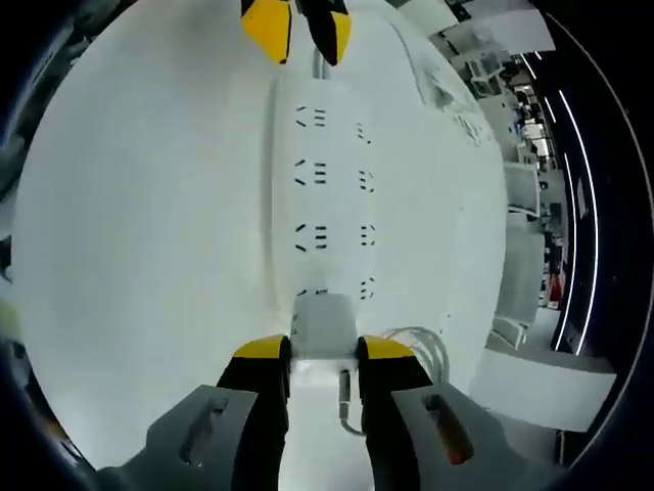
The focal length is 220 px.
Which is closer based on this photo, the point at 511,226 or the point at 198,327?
the point at 198,327

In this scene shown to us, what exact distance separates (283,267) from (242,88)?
156 millimetres

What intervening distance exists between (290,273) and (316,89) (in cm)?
15.2

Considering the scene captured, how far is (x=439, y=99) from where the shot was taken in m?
0.299

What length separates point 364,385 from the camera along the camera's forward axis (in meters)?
0.071

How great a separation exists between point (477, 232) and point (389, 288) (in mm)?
348

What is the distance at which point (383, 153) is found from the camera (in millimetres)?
224

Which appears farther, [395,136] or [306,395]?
[395,136]

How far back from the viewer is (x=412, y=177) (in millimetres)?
256

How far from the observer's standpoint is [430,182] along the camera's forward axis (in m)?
0.283

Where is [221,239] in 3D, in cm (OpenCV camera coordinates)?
(-7.4, -0.3, 14.2)

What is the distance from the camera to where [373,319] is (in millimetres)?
231

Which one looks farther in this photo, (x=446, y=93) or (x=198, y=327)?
(x=446, y=93)

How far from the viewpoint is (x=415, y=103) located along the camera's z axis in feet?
0.869

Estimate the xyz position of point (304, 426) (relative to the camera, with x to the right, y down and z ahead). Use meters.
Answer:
(-0.026, 0.216, 0.189)

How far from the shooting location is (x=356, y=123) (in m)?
0.164

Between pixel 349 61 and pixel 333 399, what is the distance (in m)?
0.407

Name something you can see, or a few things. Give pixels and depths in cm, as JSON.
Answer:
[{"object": "strip", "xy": [332, 174], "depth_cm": 15.4}, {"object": "white charger", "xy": [325, 322], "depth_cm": 11.7}]
